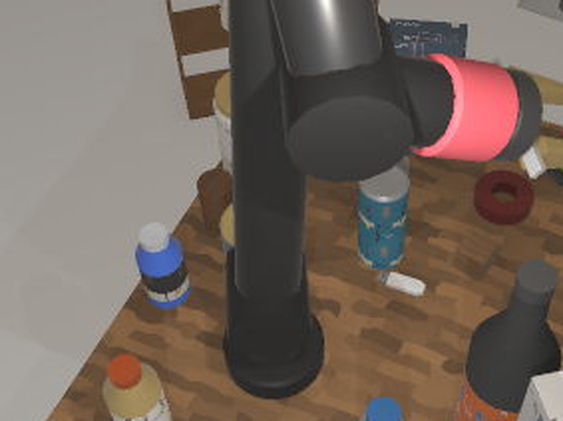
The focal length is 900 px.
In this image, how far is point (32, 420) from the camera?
1.88 meters

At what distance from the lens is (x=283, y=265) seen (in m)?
0.79

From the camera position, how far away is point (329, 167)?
0.58 meters

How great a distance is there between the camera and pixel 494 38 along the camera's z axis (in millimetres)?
2506

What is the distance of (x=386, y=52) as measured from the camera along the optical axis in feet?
1.88

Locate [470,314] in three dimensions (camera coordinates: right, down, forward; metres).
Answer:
(0.209, 0.115, 0.993)

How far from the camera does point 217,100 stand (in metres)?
1.02

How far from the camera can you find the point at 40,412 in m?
1.89

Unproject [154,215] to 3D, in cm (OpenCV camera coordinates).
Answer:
(-30.8, 1.1, 218.7)

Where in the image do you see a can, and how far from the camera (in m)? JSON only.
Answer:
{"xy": [382, 219], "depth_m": 0.955}

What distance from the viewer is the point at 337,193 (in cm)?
110.8
